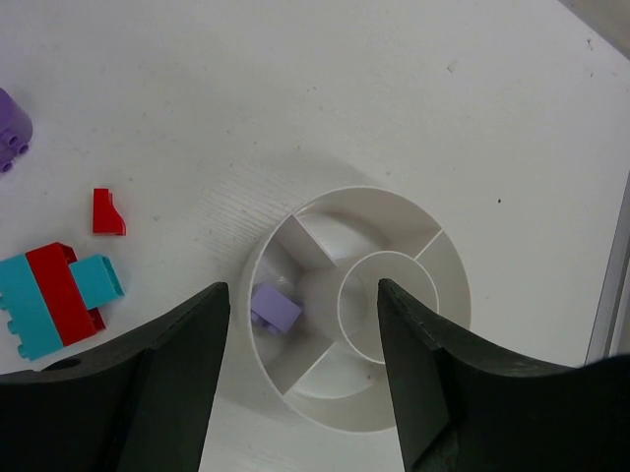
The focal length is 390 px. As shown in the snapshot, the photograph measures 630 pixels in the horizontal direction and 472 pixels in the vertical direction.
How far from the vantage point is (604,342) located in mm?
439

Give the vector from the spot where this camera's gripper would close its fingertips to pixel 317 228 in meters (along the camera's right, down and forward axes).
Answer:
(0.006, -0.028, 0.170)

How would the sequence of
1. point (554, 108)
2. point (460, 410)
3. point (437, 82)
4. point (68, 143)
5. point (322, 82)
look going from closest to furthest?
point (460, 410)
point (68, 143)
point (322, 82)
point (437, 82)
point (554, 108)

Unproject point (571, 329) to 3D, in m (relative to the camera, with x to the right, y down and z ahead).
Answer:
(0.268, 0.096, 0.405)

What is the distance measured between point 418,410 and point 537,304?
36.7cm

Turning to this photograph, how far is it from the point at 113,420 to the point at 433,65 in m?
0.418

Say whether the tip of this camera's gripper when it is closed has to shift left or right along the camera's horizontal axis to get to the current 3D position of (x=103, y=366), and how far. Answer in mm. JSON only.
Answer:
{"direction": "left", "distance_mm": 34}

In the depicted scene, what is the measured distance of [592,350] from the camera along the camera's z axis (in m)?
0.423

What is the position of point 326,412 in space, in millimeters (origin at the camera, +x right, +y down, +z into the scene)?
(6, 110, 244)

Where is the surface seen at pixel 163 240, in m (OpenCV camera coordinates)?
(-0.115, 0.001, 0.292)

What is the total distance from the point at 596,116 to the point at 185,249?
49.1 cm

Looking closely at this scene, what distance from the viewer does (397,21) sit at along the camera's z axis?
387 mm

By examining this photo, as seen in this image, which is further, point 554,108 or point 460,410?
point 554,108

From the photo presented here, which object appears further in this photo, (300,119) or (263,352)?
(300,119)

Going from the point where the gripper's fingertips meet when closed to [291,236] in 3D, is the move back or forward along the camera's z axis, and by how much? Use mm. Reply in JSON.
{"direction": "forward", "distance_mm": 113}

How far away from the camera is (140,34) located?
1.003ft

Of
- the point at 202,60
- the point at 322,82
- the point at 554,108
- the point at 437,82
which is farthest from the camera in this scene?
the point at 554,108

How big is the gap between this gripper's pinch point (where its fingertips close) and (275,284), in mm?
158

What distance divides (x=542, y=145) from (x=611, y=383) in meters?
0.466

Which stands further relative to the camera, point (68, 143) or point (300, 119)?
point (300, 119)

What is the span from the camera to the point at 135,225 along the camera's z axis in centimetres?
28.7

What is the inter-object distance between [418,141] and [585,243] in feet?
0.753

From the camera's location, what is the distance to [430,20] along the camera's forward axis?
1.315 ft

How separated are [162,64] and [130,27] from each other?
0.037 m

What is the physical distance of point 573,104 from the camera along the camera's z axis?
0.451 meters

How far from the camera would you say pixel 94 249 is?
276 mm

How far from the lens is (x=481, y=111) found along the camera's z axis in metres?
0.406
